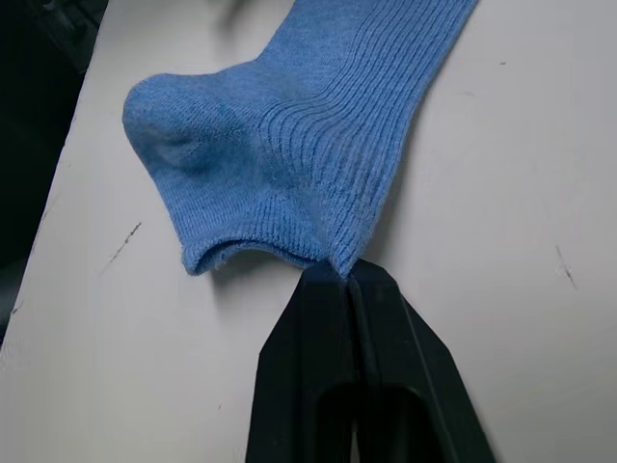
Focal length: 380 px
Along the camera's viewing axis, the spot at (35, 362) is 113 mm out.
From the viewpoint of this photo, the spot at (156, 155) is 122 mm away.
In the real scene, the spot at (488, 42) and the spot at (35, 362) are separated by 180 mm, point to point.
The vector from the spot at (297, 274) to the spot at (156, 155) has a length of 63 mm.
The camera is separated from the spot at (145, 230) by 128 mm.
